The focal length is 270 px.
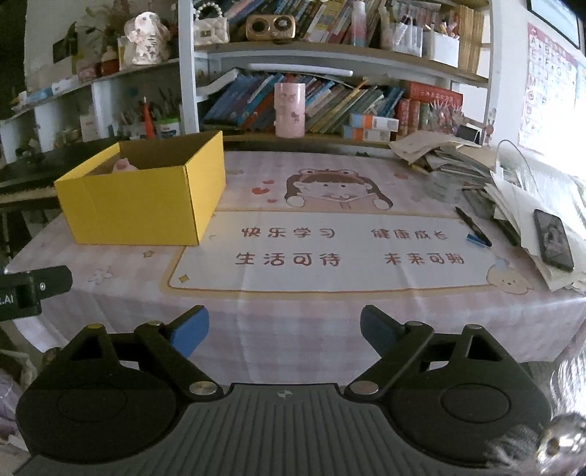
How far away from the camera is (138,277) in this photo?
313 millimetres

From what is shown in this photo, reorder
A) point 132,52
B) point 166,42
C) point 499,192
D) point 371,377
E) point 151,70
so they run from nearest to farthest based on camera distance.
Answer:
point 371,377, point 499,192, point 132,52, point 166,42, point 151,70

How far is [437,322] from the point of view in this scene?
0.886 ft

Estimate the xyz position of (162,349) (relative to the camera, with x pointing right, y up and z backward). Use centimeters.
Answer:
(-3.6, -3.2, -7.2)

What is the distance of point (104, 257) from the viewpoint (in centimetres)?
34.2

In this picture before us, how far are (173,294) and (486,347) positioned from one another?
0.983 feet

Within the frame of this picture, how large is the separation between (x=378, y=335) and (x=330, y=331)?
0.180 metres

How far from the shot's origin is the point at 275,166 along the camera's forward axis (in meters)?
0.648

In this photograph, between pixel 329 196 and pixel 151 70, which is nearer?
pixel 329 196

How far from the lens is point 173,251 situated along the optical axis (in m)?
0.360

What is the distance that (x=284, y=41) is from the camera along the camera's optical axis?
59.2cm

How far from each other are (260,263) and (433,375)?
0.296 meters

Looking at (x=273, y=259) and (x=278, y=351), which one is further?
(x=273, y=259)

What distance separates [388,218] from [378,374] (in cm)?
42.1

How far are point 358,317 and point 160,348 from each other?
0.236 meters

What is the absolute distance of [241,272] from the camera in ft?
1.080

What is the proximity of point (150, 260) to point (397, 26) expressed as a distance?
805mm

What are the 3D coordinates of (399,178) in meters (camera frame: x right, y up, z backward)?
(0.281, 0.157, -0.610)

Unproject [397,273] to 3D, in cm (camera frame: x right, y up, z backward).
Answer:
(14.5, -3.8, -32.8)

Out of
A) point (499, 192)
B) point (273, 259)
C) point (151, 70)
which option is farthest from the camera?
point (151, 70)

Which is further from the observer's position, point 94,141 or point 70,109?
point 70,109

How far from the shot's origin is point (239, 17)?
1.945 ft

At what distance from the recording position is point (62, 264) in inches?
12.76
